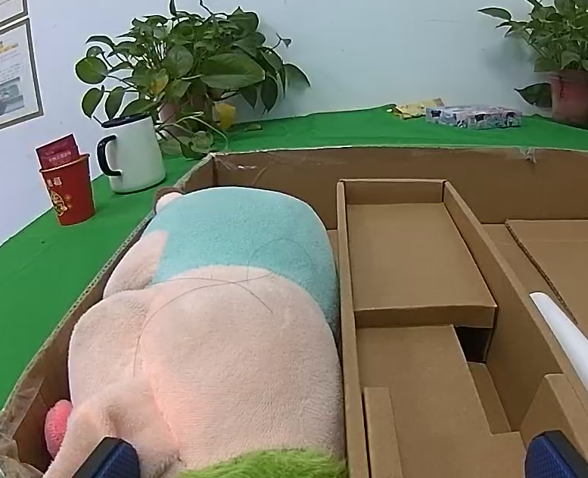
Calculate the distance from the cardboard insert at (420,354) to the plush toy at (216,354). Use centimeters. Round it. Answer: 13 cm
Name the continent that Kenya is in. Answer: Kenya is in Africa.
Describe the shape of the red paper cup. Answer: It is a round cup that tapers towards its base.
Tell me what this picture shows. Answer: A large plush toy lies in an open cardboard box with brown inserts, with leafy potted plants and a couple of cups on the green surface behind it.
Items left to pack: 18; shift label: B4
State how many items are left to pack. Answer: 18 items
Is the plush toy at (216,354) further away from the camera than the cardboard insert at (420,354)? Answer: no
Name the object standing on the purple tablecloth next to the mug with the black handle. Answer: The cloth is green; it's a red cup.
